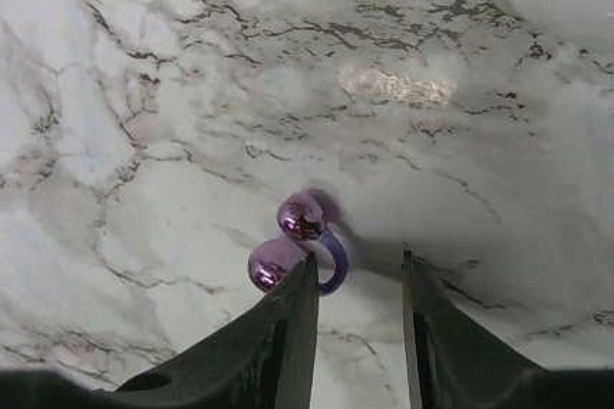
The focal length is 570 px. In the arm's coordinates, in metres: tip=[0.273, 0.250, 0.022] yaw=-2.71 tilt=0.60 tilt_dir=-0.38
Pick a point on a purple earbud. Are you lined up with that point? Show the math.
Purple earbud: pixel (300, 215)
Where the gripper would land if it went straight down: (372, 258)
Gap right in the picture ≈ -0.019 m
Gap up in the picture ≈ 0.011 m
Picture right, in the arm's axes = (cos(yaw), sin(yaw)) = (cos(-2.71), sin(-2.71)) = (-0.908, -0.418)
Picture up, in the arm's axes = (-sin(yaw), cos(yaw)) = (0.418, -0.908)
Move = gap right × picture right + gap up × picture up = -0.019 × (-0.908, -0.418) + 0.011 × (0.418, -0.908) = (0.022, -0.002) m
New position = tip + move = (0.273, 0.250) + (0.022, -0.002) = (0.295, 0.248) m
Distance to move = √(0.022² + (-0.002)²) = 0.022 m
Lined up (within 0.02 m)? 0.022 ≥ 0.02, so no
